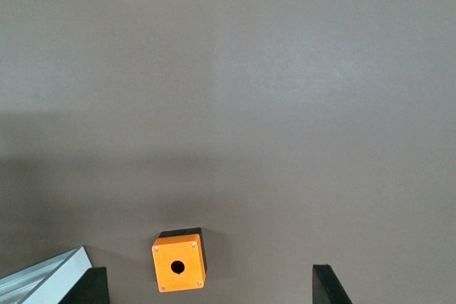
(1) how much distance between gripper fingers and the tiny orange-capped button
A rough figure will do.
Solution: 16 inches
